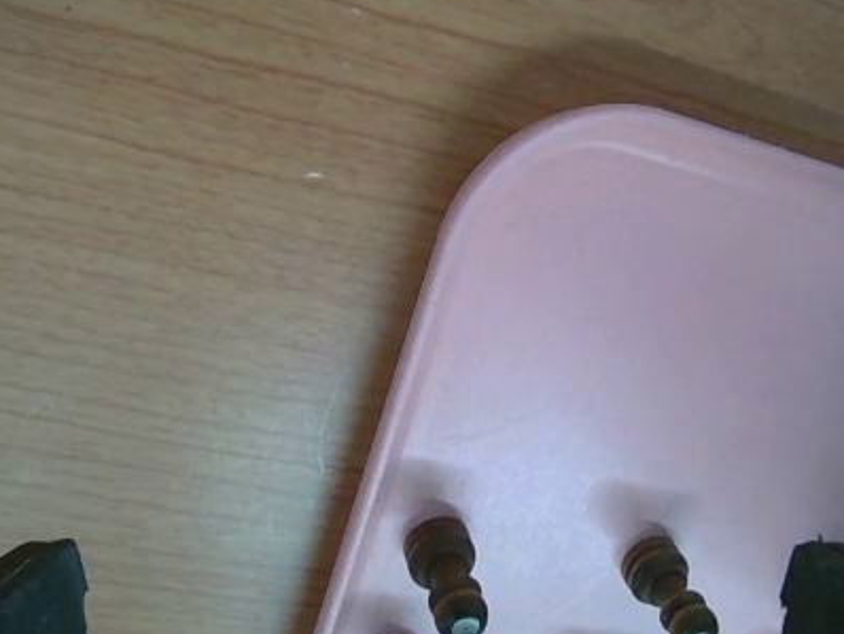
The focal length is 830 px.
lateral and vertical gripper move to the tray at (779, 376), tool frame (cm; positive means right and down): [8.1, 2.8]
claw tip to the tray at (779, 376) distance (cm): 13.1
